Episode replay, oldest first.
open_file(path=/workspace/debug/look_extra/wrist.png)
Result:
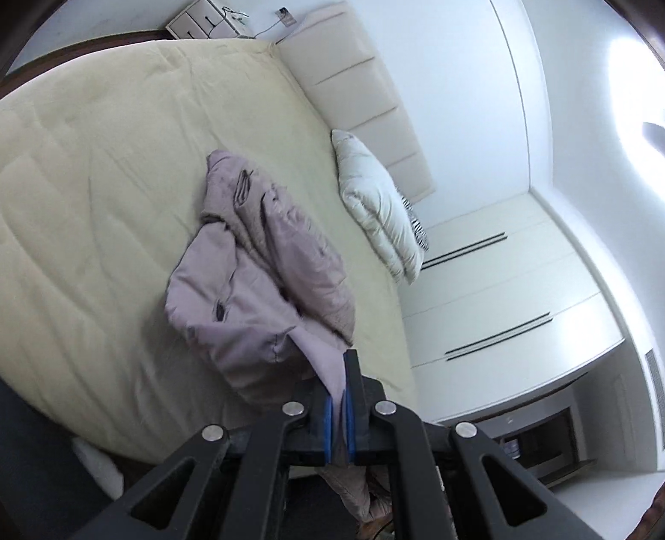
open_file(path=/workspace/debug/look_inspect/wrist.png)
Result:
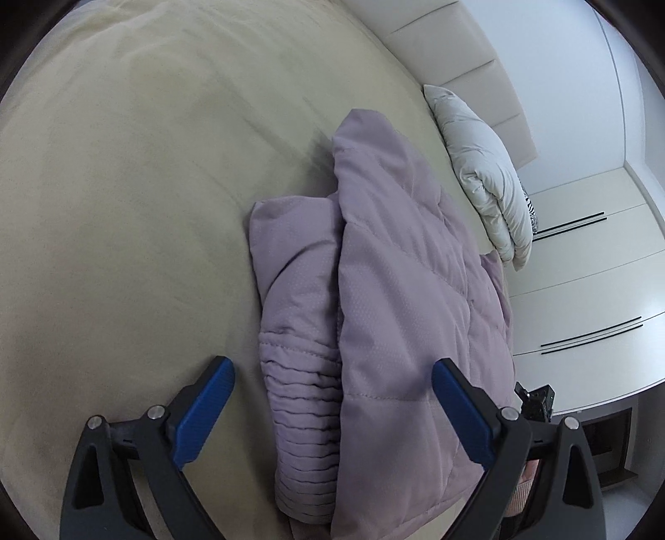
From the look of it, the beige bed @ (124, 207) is 0.09 m from the camera.
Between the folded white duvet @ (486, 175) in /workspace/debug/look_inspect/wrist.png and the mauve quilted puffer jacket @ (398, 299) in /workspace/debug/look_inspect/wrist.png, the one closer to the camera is the mauve quilted puffer jacket.
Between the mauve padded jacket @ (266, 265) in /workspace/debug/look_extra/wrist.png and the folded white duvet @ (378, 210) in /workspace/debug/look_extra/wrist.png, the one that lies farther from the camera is the folded white duvet.
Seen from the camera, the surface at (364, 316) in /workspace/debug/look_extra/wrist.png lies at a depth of 0.97 m.
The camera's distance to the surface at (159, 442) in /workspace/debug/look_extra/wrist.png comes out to 0.18 m.
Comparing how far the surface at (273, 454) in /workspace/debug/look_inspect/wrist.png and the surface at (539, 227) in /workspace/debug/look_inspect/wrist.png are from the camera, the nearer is the surface at (273, 454) in /workspace/debug/look_inspect/wrist.png.
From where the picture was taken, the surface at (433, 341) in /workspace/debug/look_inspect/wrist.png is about 0.12 m away.
